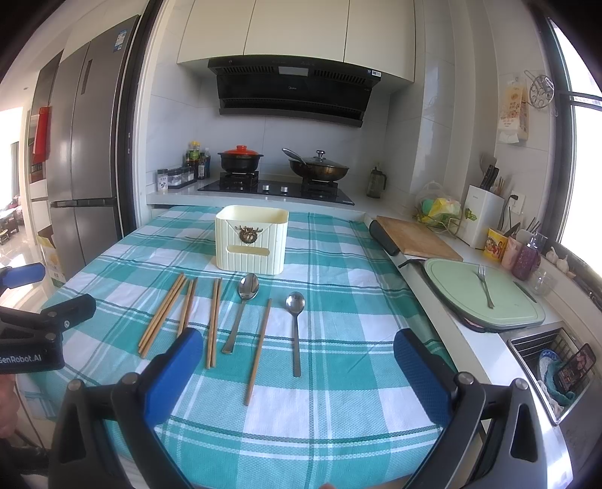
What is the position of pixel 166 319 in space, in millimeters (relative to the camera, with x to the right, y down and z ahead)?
(-234, 105, 355)

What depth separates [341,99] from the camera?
1075 millimetres

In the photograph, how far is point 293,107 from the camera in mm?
1158

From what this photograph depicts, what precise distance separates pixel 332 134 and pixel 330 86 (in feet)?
1.121

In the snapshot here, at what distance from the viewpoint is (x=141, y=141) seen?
2.510 feet

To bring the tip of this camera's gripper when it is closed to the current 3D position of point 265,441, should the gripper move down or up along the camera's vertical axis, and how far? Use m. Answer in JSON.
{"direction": "down", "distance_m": 0.169}

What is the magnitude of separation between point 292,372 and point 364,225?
2.544 ft

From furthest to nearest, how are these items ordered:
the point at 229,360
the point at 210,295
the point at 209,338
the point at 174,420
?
1. the point at 210,295
2. the point at 209,338
3. the point at 229,360
4. the point at 174,420

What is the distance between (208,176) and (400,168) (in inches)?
46.51

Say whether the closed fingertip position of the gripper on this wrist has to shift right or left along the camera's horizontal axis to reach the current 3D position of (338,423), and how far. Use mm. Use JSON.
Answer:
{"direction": "right", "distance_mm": 50}

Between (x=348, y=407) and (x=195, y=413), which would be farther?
(x=348, y=407)

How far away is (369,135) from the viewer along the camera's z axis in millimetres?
1303

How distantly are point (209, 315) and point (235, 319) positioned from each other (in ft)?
0.162

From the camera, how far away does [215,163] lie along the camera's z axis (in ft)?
4.588

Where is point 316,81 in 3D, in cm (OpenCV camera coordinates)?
(10.9, -100.2, 100.7)

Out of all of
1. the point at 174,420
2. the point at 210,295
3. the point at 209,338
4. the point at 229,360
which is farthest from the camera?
the point at 210,295

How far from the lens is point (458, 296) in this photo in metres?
0.387

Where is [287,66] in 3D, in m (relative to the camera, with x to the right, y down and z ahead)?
(-0.049, -0.970, 0.856)

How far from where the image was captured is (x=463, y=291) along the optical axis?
0.405 metres

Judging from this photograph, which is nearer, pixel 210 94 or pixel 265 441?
pixel 265 441

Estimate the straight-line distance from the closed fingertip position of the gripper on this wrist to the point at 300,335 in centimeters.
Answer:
26.2

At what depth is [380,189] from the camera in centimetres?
132.1

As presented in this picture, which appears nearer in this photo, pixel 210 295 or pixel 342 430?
pixel 342 430

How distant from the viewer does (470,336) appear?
298 millimetres

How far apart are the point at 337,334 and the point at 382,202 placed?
1.090 meters

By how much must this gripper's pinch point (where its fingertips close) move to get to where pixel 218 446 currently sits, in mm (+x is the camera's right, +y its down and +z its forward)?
(-90, 172, 56)

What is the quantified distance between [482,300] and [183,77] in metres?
1.641
